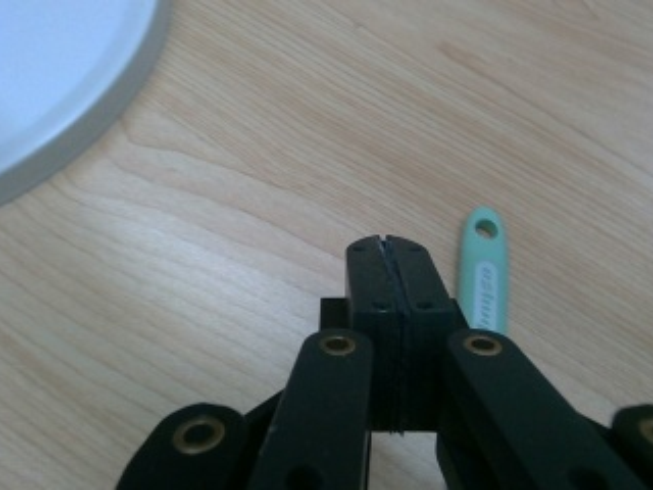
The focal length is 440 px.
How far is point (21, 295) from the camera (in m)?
0.133
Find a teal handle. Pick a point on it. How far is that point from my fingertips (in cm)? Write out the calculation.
Where the fingertips would meet: at (378, 278), depth ~ 11.2 cm
Teal handle: at (480, 292), depth ~ 13.5 cm
Ahead = object depth - fingertip depth = 13.5 - 11.2 = 2.3 cm
Right of the fingertips ~ 3.3 cm
Down from the fingertips ~ 0.6 cm
Straight-line distance = sqrt(ahead**2 + right**2 + down**2) = sqrt(2.3**2 + 3.3**2 + 0.6**2) = 4.1 cm
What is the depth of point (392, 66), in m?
0.175
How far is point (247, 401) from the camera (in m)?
0.124
